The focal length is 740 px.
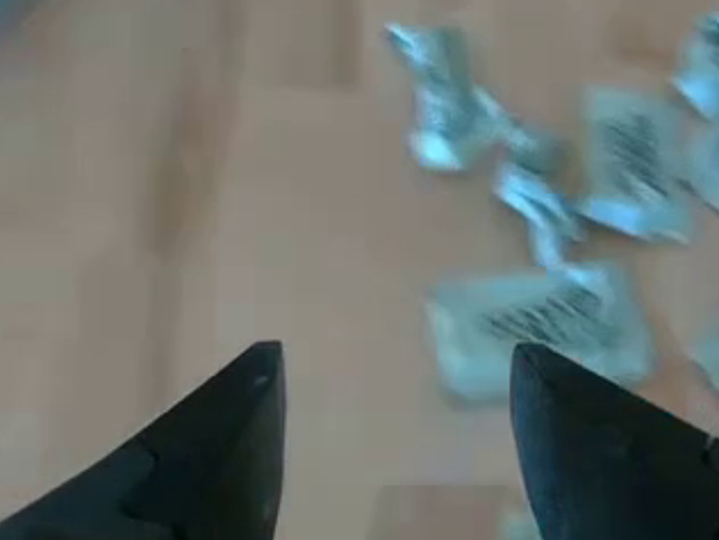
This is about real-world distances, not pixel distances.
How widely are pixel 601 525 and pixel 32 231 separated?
0.188 m

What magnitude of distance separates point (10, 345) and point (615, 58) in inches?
8.46

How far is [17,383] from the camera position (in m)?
0.196

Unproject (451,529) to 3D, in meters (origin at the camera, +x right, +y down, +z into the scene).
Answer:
(0.023, 0.064, 0.186)

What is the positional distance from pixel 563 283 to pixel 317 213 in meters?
0.075

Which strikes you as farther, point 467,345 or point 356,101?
point 356,101

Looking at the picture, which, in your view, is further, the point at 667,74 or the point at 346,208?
the point at 667,74

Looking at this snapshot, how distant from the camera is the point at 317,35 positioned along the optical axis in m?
0.254

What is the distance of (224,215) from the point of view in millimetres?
222

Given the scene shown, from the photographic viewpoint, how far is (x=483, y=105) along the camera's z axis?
23.2cm

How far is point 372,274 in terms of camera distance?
8.49 inches

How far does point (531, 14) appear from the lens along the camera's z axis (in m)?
0.262

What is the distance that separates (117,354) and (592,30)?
7.60 inches

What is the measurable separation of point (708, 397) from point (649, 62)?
11.8 centimetres

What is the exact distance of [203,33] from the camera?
0.252 metres

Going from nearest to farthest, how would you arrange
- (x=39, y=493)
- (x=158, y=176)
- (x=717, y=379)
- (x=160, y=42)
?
(x=39, y=493)
(x=717, y=379)
(x=158, y=176)
(x=160, y=42)

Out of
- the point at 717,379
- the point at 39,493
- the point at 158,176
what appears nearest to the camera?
the point at 39,493

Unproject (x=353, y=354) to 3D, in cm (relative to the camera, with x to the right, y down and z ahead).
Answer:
(-0.2, 2.3, 20.5)

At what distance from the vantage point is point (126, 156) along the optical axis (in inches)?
9.03

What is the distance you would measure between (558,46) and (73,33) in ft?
0.554

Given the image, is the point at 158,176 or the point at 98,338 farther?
the point at 158,176

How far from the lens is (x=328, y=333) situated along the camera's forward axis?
207 mm

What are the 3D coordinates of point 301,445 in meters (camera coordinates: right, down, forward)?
(-0.015, 0.046, 0.193)
